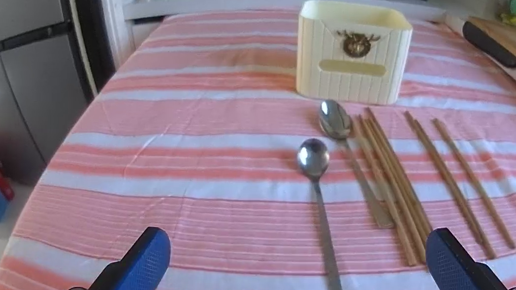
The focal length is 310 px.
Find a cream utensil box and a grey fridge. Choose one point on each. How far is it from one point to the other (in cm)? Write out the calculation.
Cream utensil box: pixel (352, 49), depth ≈ 39.9 cm
Grey fridge: pixel (38, 96), depth ≈ 84.0 cm
Offset across the image ≈ 106.5 cm
Depth offset = 84.0 - 39.9 = 44.1 cm
Total distance = √(offset across the image² + depth offset²) = √(106.5² + 44.1²) = 115.3 cm
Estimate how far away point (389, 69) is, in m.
0.413
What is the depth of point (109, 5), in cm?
69.3
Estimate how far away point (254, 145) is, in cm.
36.8
